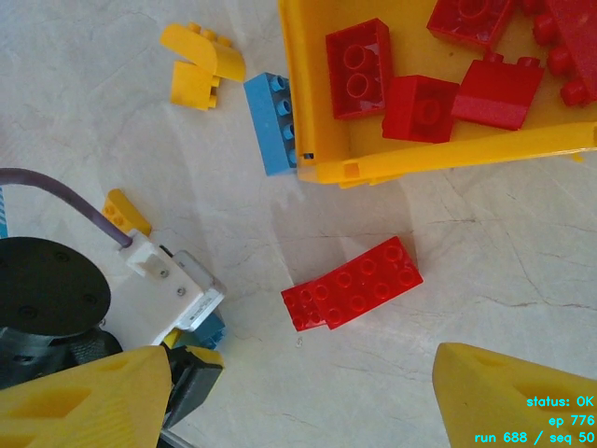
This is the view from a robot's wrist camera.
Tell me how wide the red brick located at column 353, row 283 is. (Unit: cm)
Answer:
approx. 3.0 centimeters
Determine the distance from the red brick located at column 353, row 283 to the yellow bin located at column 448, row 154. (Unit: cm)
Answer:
approx. 10.4 centimeters
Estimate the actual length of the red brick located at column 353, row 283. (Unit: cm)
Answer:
approx. 6.3 centimeters
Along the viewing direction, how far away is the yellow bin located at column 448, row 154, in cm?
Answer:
approx. 14.1 centimeters
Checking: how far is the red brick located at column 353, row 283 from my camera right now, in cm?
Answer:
approx. 22.1 centimeters
